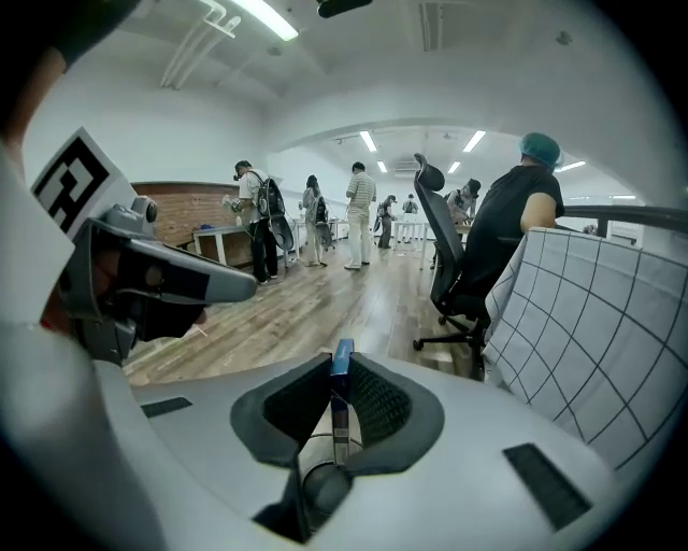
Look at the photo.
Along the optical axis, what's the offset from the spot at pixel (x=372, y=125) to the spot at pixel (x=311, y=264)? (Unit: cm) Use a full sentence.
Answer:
Taking the spot at pixel (x=372, y=125) as the reference, the spot at pixel (x=311, y=264) is farther away by 106 centimeters.
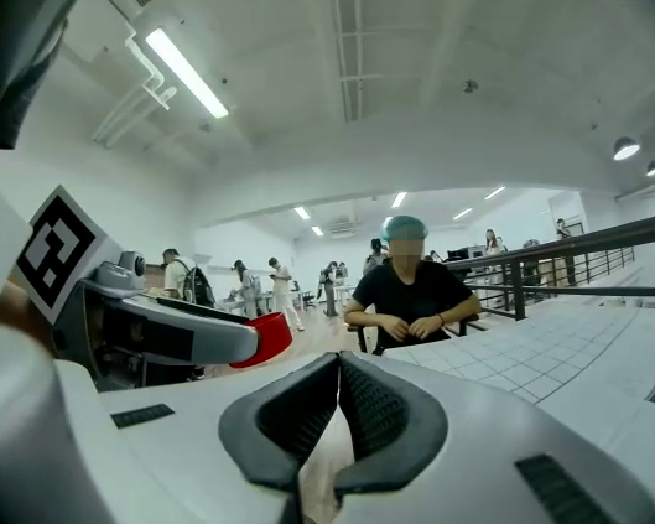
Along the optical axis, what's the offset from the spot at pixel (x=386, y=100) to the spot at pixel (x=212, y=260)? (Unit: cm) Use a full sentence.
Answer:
Taking the spot at pixel (x=386, y=100) as the reference, the spot at pixel (x=212, y=260) is farther away by 102 centimeters.
